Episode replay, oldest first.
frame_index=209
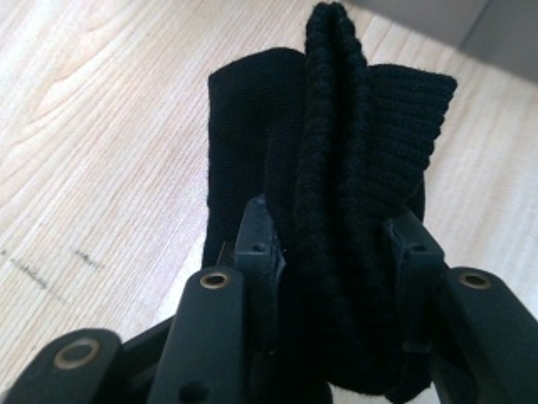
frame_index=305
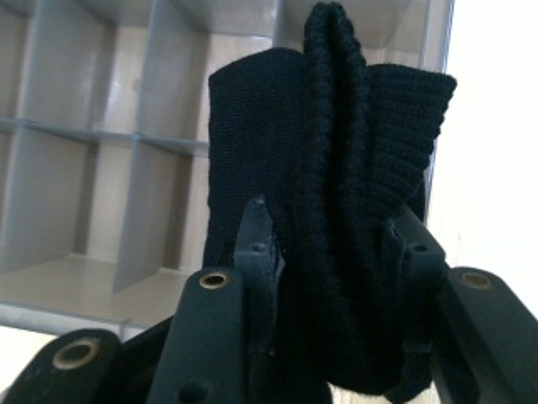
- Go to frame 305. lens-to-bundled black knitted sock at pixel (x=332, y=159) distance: 9.2 centimetres
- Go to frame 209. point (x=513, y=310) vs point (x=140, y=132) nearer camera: point (x=513, y=310)
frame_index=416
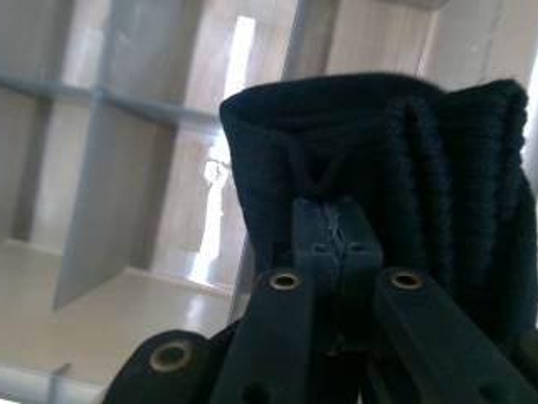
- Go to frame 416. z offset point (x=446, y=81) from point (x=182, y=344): 7.8 centimetres
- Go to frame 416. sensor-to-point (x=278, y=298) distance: 6.6 centimetres
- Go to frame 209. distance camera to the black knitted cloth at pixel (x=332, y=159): 9.1 centimetres
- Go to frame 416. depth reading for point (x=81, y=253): 13.2 centimetres
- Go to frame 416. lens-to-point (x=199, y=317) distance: 14.8 centimetres
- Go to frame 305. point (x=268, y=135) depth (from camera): 10.4 centimetres
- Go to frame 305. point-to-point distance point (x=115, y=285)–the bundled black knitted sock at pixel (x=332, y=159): 12.8 centimetres
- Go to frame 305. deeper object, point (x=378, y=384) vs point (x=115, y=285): point (x=115, y=285)
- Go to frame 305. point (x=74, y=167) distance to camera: 22.0 centimetres
